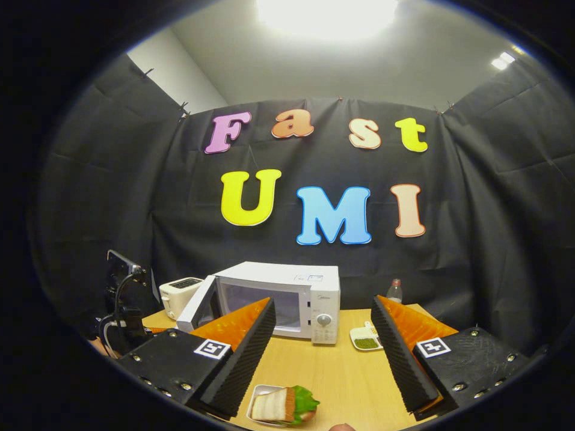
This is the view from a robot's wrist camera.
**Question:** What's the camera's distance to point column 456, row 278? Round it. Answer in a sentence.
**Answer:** It's 64cm away.

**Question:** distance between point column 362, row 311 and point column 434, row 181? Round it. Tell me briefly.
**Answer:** Roughly 83cm.

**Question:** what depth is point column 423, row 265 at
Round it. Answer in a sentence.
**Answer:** Its depth is about 73cm.

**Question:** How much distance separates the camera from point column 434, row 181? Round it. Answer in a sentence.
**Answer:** That's 78cm.

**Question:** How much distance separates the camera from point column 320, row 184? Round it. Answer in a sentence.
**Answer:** The depth is 89cm.

